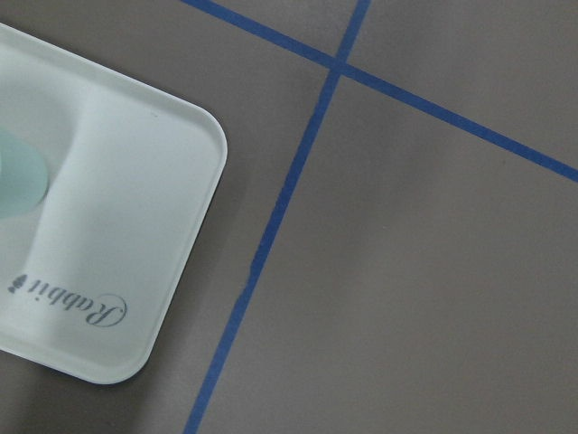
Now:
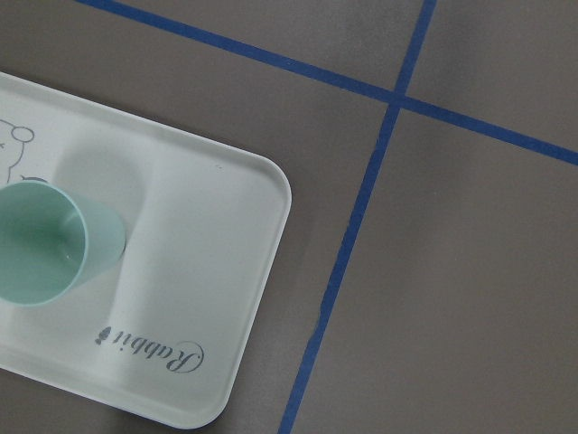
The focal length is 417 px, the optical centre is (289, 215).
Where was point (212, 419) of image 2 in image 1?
[131, 375]
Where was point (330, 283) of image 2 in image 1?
[261, 241]
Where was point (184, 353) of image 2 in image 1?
[106, 307]
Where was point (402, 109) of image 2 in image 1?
[342, 76]
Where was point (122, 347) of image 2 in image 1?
[38, 297]
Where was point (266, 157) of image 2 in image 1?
[204, 109]
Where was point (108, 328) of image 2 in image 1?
[24, 276]
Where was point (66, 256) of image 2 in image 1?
out of view
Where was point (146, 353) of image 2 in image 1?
[64, 304]
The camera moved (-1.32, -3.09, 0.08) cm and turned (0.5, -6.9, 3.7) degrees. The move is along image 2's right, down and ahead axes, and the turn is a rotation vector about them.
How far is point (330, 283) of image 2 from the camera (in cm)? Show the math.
Same point in image 1: (261, 241)
Lens distortion: small
Corrected for the turn = (261, 241) rotated by (-0.5, 6.9, -3.7) degrees = (313, 245)
Parallax in y = 245 − 283 = -38 px
Pixels from centre = 245 − 215 = 30 px
Depth = (focal length × move down − pixels from centre × move ahead) ÷ parallax = (417 × (-3.09) − 30 × 0.08) ÷ (-38) = (-1288.53 − 2.4) ÷ (-38) = -1290.93 ÷ (-38) = 34.0 cm
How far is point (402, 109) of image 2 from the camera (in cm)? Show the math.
Same point in image 1: (342, 76)
Lens distortion: small
Corrected for the turn = (342, 76) rotated by (-0.5, 6.9, -3.7) degrees = (385, 72)
Parallax in y = 72 − 109 = -37 px
Pixels from centre = 72 − 215 = -143 px
Depth = (focal length × move down − pixels from centre × move ahead) ÷ parallax = (417 × (-3.09) − (-143) × 0.08) ÷ (-37) = (-1288.53 − (-11.44)) ÷ (-37) = -1277.09 ÷ (-37) = 34.5 cm
